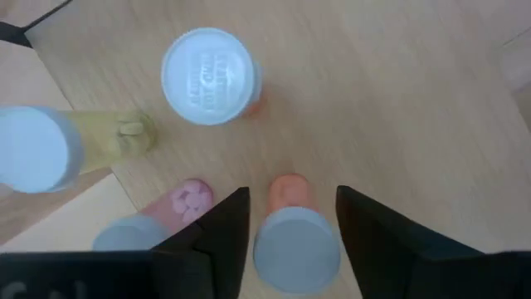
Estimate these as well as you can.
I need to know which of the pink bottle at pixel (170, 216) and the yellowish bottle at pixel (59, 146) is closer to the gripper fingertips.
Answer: The pink bottle
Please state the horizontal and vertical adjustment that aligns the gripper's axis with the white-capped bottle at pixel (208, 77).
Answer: 2.5 cm left, then 5.0 cm up
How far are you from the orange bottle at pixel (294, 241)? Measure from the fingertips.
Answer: 3.4 cm
